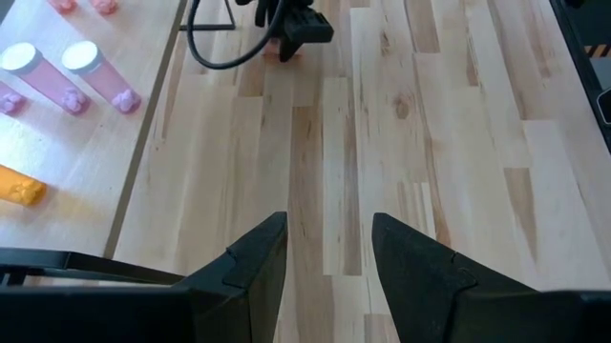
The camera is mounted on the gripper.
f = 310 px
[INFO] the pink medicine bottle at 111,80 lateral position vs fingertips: 20.7 centimetres to the left.
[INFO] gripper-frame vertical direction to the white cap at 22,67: Up.
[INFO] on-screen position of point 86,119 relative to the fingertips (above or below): Above.
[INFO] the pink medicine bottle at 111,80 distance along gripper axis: 22.2 centimetres.
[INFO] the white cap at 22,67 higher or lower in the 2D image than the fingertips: Higher.
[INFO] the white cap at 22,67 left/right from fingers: 25.8 centimetres to the left.
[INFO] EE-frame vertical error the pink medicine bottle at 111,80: 3.9 centimetres up.
